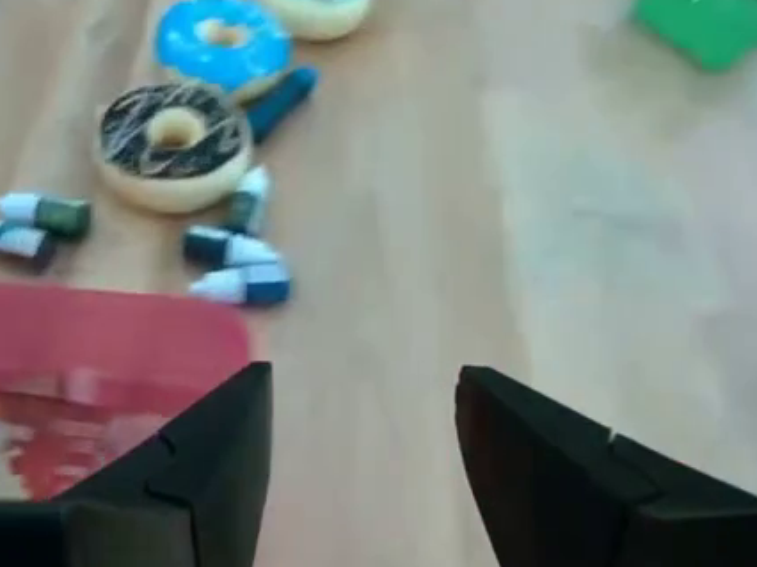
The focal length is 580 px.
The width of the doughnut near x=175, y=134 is 8.0 centimetres.
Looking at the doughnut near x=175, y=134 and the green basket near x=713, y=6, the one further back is the green basket.
